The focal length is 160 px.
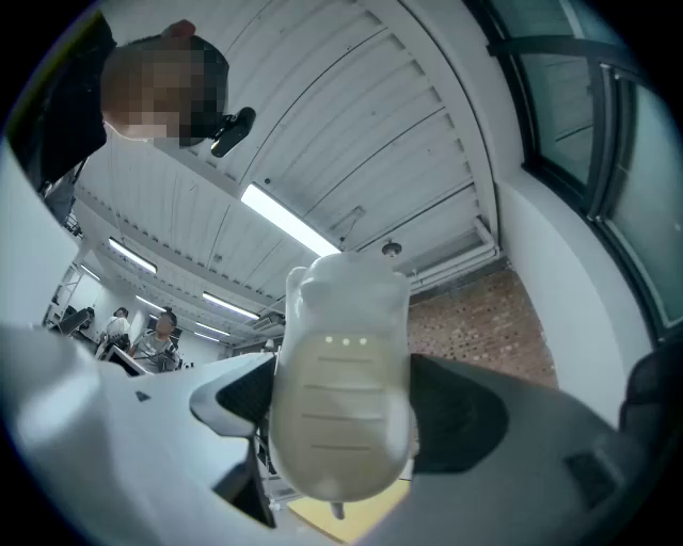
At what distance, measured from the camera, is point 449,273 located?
1721 mm

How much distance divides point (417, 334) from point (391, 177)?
6.067 ft

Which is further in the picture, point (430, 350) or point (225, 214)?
point (430, 350)

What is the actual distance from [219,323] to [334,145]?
564.5 cm

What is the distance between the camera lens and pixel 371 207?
1.528 meters

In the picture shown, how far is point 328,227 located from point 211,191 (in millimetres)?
1217

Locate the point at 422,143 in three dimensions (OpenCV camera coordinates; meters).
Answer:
(0.641, -1.061, 1.013)

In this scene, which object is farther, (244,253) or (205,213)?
(244,253)

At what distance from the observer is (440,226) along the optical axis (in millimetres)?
1674

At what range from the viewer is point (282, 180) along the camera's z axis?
129.1 cm

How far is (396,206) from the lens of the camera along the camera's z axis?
1.511 m

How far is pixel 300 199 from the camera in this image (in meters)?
1.459

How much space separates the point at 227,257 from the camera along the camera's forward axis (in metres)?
2.092

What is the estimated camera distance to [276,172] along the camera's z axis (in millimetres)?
1226

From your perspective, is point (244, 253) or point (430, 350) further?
point (244, 253)

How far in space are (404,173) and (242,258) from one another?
2287 mm

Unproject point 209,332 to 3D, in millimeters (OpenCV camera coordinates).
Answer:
(-4458, 1942, 4338)
